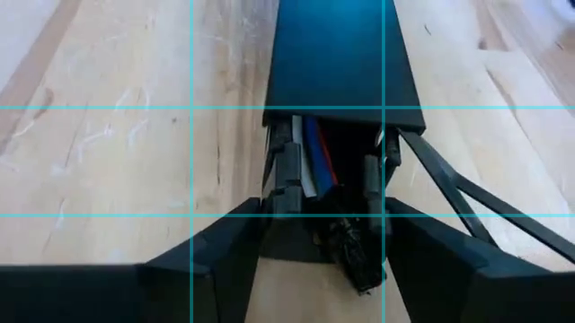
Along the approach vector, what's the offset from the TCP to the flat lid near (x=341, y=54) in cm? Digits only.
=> 2.5
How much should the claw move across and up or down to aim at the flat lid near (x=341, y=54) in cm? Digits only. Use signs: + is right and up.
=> 1.0, 5.7
